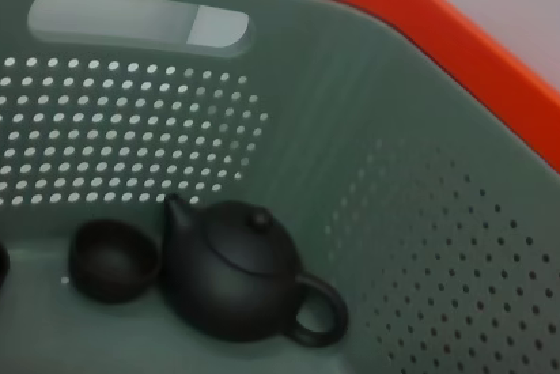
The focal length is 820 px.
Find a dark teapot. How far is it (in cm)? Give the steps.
Location: (237, 280)
Opposite edges: (251, 340), (260, 209)
Size in pixels = √((260 − 251)² + (340 − 209)²) = 131 px
True size ≈ 6.7 cm
Distance = focal length × true size ÷ size in pixels = 820 × 6.7 ÷ 131 = 41.9 cm
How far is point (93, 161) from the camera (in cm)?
41.0
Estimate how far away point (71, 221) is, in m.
0.424
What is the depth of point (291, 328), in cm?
43.3
